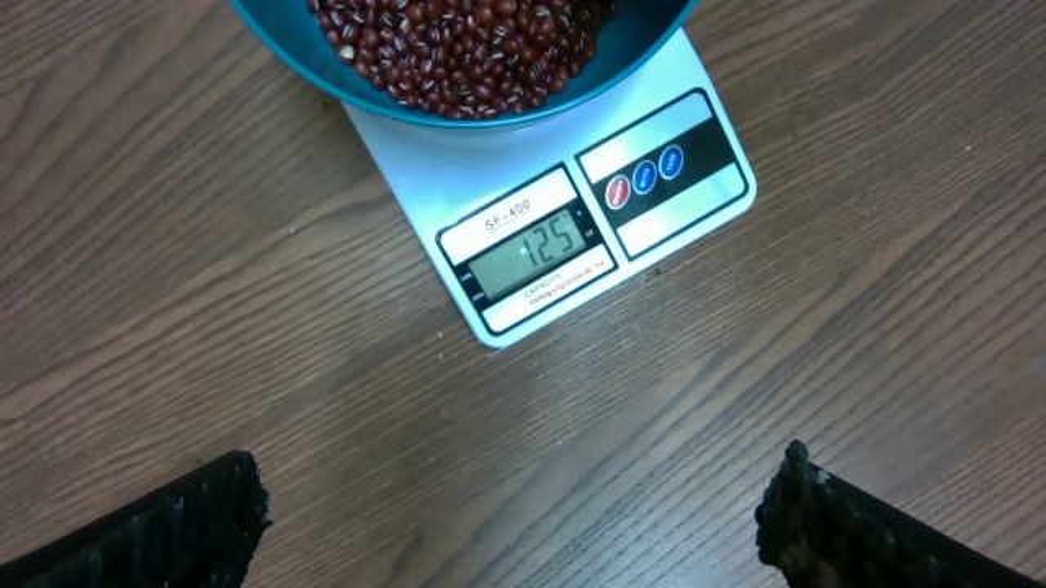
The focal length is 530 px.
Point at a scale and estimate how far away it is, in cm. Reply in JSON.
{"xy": [553, 203], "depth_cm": 24.2}
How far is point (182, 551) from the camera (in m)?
0.07
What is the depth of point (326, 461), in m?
0.26
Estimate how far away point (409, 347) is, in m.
0.26
